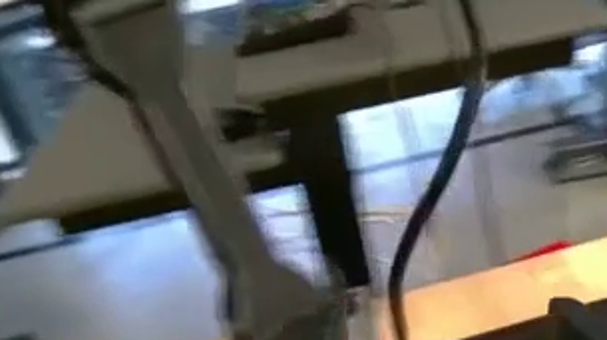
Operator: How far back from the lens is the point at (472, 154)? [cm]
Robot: 258.5
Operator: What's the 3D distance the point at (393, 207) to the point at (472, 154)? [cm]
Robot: 49.1
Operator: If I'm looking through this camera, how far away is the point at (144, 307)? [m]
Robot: 2.152
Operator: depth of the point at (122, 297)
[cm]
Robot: 223.5
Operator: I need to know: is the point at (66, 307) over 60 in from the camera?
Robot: yes
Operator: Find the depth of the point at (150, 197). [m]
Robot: 0.770
